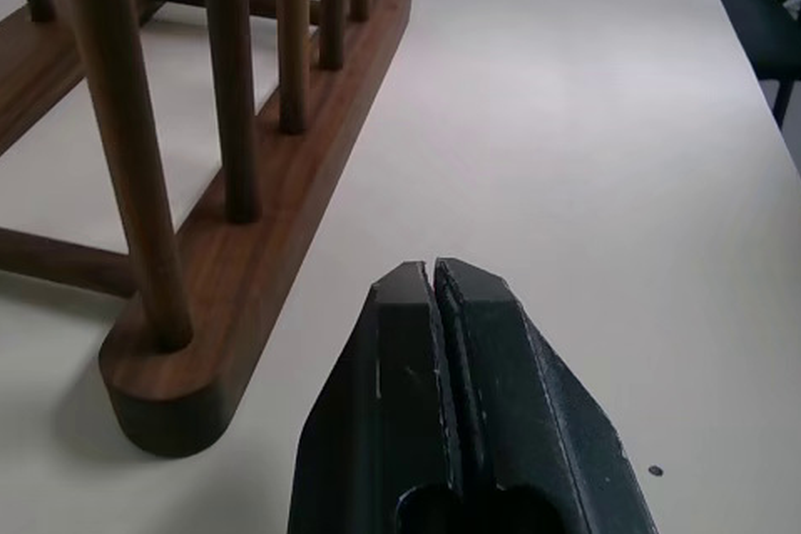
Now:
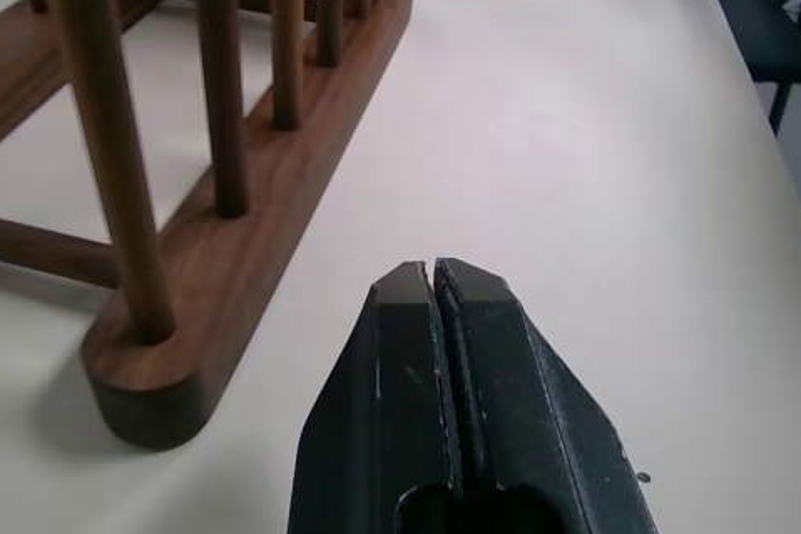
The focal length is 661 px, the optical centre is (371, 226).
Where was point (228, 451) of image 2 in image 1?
[246, 459]
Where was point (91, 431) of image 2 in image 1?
[107, 441]
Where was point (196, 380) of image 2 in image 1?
[215, 388]
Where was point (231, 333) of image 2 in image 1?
[246, 340]
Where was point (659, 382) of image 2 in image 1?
[678, 381]
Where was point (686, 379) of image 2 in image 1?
[704, 377]
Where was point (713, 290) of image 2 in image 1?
[728, 287]
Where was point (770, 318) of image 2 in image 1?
[786, 314]
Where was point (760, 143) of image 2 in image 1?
[768, 138]
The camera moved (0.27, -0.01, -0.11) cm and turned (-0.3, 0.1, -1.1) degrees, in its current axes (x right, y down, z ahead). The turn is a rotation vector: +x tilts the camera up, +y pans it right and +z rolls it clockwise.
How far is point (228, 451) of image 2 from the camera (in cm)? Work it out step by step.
Match in image 1: (246, 459)
Lens distortion: small
Corrected for the turn = (246, 459) rotated by (0.3, -0.1, 1.1) degrees = (241, 453)
Disparity in x = 241 - 228 = 13 px
Pixels from centre = 241 - 371 = -130 px
Depth = (focal length × move right - pixels from centre × move ahead) / disparity = (661 × 0.27 - (-130) × (-0.11)) / 13 = (178.47 - 14.3) / 13 = 164.17 / 13 = 12.6 cm
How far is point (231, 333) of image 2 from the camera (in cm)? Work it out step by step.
Match in image 1: (246, 340)
Lens distortion: small
Corrected for the turn = (246, 340) rotated by (0.3, -0.1, 1.1) degrees = (243, 334)
Disparity in x = 243 - 231 = 12 px
Pixels from centre = 243 - 371 = -128 px
Depth = (focal length × move right - pixels from centre × move ahead) / disparity = (661 × 0.27 - (-128) × (-0.11)) / 12 = (178.47 - 14.08) / 12 = 164.39 / 12 = 13.7 cm
